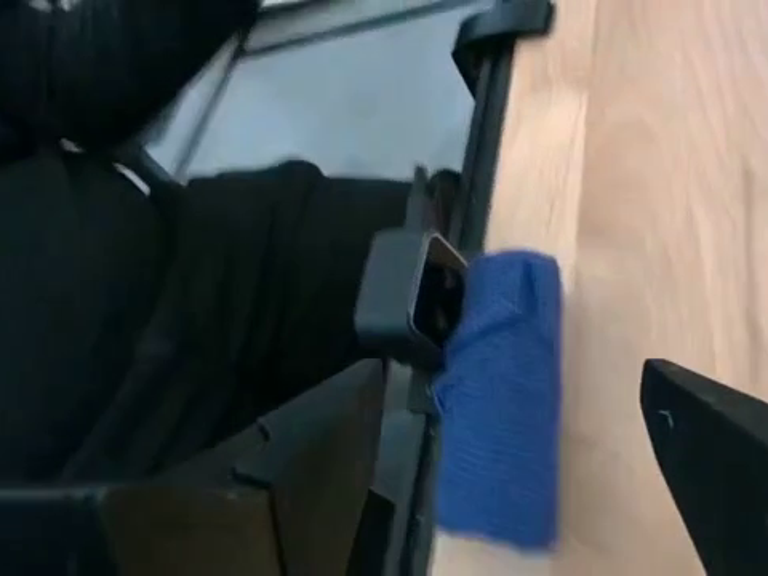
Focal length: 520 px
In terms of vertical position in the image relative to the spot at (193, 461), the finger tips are further up.
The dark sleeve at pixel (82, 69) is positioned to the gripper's left.
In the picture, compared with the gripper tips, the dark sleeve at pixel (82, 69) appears higher.
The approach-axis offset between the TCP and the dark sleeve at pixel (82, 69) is 33 cm.
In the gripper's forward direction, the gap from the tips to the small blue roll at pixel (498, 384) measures 6 cm.
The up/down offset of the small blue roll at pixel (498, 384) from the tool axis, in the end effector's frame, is 4 cm down.
